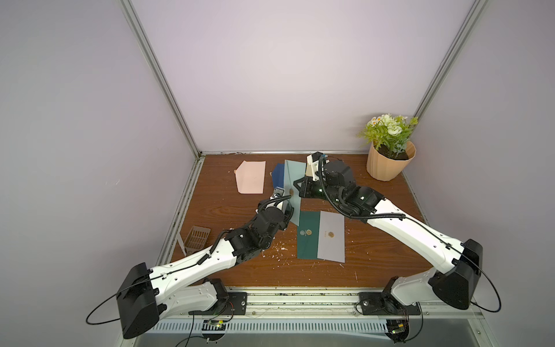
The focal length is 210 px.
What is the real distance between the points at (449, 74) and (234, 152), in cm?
111.3
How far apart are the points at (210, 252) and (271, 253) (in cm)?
41.1
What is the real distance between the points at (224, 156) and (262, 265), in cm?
68.8
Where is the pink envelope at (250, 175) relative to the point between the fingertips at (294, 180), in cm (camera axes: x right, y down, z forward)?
-22.0, -1.0, 40.1
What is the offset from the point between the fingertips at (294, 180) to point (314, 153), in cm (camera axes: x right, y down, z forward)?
5.9, -9.1, -6.4
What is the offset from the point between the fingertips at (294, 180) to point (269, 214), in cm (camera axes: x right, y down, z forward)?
-7.7, 8.2, -16.2
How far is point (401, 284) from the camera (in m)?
0.609
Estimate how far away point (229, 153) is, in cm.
127.8
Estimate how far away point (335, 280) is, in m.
0.804
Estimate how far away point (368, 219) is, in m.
0.510
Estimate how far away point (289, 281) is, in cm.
80.2
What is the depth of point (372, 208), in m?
0.500
